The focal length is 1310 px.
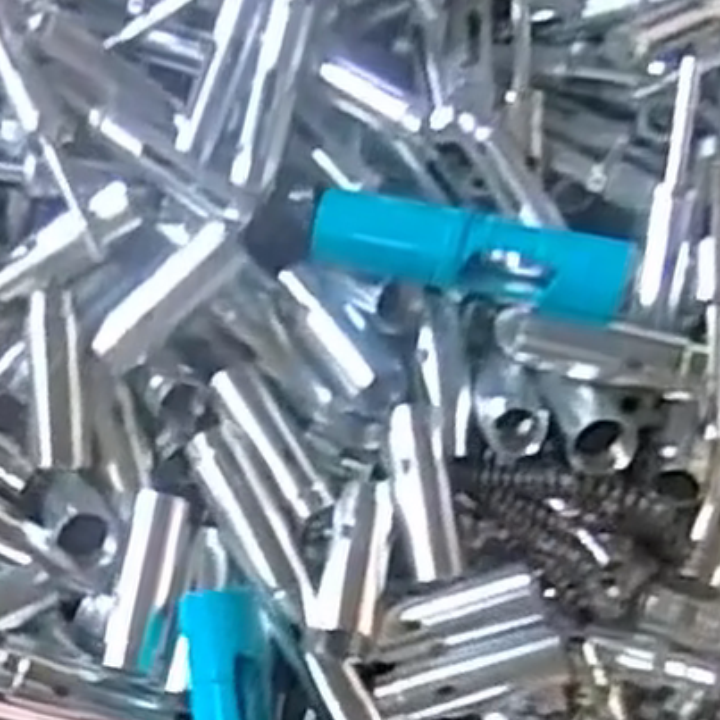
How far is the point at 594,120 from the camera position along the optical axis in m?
0.590

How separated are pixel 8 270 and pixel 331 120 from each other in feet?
0.498

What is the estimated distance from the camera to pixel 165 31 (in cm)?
57.6

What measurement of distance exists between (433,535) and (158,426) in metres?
0.121

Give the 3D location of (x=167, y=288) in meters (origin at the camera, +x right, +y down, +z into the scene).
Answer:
(-0.077, -0.028, 0.519)

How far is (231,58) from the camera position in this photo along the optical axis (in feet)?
1.802

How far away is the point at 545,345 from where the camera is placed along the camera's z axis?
1.680ft

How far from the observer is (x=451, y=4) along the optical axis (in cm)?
58.4

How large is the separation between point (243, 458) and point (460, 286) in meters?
0.118

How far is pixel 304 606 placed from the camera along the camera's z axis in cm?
48.2

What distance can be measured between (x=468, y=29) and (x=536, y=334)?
0.143m

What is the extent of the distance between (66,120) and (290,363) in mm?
139

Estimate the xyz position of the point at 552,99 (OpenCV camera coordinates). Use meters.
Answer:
(0.082, -0.111, 0.590)

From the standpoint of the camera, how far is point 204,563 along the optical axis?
49.9 centimetres

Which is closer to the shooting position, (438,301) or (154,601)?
(154,601)

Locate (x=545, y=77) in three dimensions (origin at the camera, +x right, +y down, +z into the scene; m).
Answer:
(0.079, -0.119, 0.586)

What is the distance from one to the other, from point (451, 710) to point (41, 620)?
0.161 m

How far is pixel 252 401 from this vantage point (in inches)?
20.63

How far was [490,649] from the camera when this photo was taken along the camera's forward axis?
475 mm
